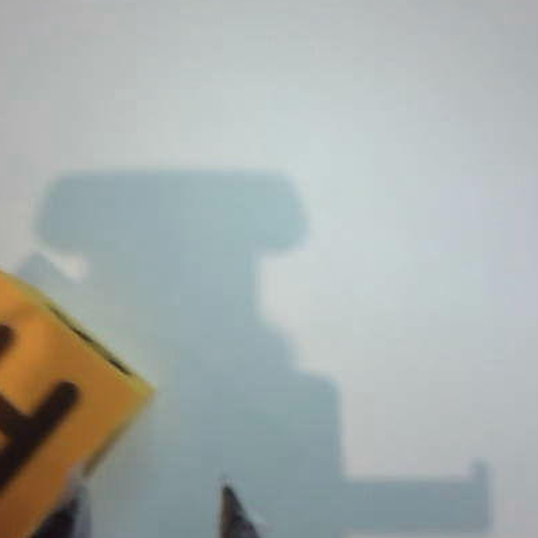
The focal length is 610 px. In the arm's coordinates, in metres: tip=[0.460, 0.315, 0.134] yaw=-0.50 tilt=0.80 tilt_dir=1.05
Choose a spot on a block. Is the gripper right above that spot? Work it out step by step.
Block: pixel (2, 398)
Where the gripper would land: (175, 458)
Gap right in the image ≈ -0.040 m
Gap up in the image ≈ 0.016 m
Image right, in the arm's axes = (cos(yaw), sin(yaw)) = (cos(-0.50), sin(-0.50)) = (0.878, -0.479)
Image up, in the arm's axes = (-sin(yaw), cos(yaw)) = (0.479, 0.878)
Move = gap right · image right + gap up · image up = -0.040 · (0.878, -0.479) + 0.016 · (0.479, 0.878) = (-0.027, 0.033) m
New position = tip + move = (0.460, 0.315) + (-0.027, 0.033) = (0.433, 0.348) m
Distance to move = √((-0.027)² + 0.033²) = 0.043 m
Lined up (within 0.02 m)? 0.043 ≥ 0.02, so no
